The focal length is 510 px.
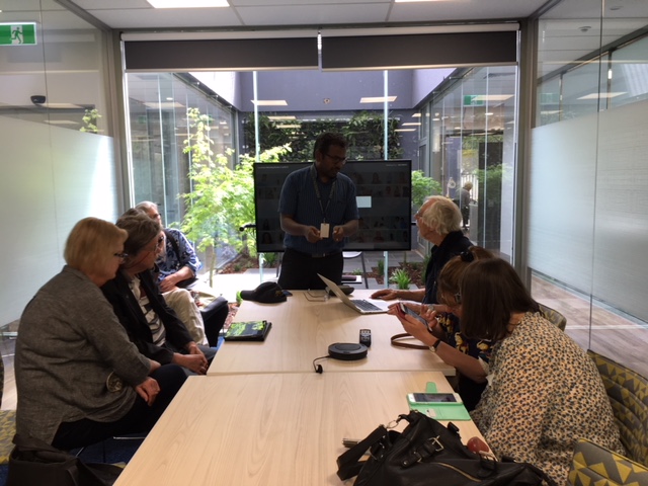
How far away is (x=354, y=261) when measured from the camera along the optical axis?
5781 millimetres

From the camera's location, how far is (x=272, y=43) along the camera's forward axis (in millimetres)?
5059

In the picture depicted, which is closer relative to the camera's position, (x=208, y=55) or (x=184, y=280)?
(x=184, y=280)

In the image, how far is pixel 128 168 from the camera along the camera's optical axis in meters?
5.27

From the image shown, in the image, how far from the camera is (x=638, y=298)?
10.4 feet

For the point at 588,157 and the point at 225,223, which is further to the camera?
the point at 225,223

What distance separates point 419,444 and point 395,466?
0.09 metres

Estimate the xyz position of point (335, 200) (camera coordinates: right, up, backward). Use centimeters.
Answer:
(9, 32, -387)

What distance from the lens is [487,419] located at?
1.79m

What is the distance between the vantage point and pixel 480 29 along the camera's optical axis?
4938mm

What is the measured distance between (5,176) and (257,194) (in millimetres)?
2306

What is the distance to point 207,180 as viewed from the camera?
5906 mm

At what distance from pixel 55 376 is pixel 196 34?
3910 mm

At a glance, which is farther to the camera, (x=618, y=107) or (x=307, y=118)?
(x=307, y=118)

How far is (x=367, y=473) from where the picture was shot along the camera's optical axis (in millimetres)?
1205

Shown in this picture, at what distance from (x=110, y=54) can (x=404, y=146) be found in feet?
10.6

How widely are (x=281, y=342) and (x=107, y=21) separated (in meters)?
3.88

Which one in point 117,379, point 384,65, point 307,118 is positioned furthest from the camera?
point 307,118

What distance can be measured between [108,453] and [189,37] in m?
3.79

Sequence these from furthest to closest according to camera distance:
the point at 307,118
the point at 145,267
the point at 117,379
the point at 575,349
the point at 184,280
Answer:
the point at 307,118 → the point at 184,280 → the point at 145,267 → the point at 117,379 → the point at 575,349

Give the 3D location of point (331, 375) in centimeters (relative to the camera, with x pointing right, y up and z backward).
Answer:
(3, -52, -201)

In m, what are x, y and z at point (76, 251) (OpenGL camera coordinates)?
(-1.03, -0.04, -2.14)

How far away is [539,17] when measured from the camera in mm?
4754
